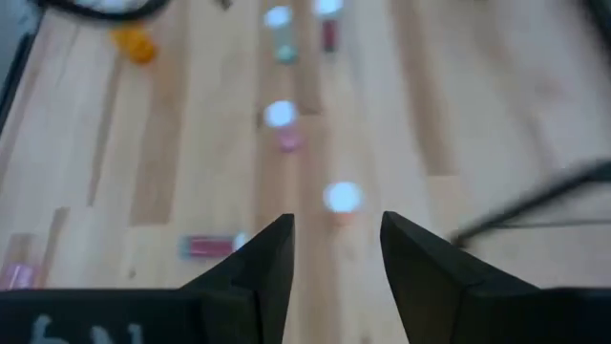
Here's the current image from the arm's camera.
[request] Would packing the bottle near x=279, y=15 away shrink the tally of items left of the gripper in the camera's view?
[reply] Yes
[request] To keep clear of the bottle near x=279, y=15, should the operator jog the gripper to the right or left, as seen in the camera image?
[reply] Right
